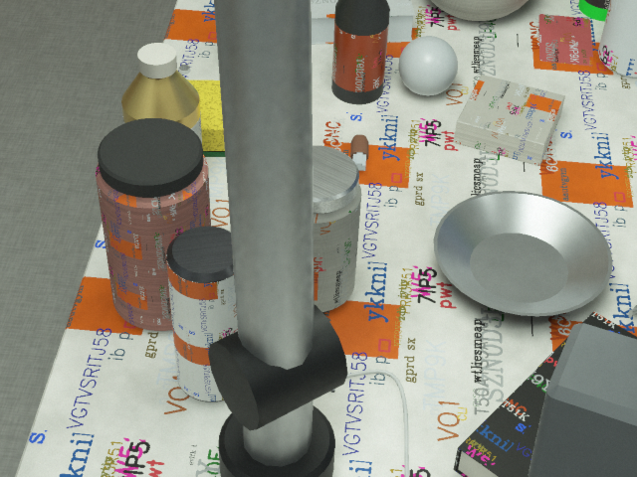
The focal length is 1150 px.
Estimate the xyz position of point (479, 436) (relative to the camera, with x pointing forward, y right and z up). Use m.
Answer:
(0.787, 0.110, -0.136)

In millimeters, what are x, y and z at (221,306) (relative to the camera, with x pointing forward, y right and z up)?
(762, -65, -45)

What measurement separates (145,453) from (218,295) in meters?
0.134

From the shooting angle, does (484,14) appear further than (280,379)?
Yes

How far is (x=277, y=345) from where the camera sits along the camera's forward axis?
674mm

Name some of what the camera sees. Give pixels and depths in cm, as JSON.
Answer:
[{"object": "plug", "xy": [359, 151], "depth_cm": 102.6}, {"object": "ball", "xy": [428, 66], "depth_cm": 106.8}]

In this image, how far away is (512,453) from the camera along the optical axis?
778 millimetres

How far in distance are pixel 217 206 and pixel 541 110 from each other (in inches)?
12.35

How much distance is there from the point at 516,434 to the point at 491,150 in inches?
13.25

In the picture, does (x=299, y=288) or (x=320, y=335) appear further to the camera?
(x=320, y=335)

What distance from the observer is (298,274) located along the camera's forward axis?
64.3cm

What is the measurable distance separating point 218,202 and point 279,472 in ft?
1.011

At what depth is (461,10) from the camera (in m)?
1.166

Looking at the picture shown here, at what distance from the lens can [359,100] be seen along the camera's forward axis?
1.093 metres

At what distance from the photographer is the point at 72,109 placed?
2.123m

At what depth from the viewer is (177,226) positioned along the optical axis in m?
0.806

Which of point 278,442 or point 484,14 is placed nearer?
point 278,442

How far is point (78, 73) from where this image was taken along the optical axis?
220.5cm
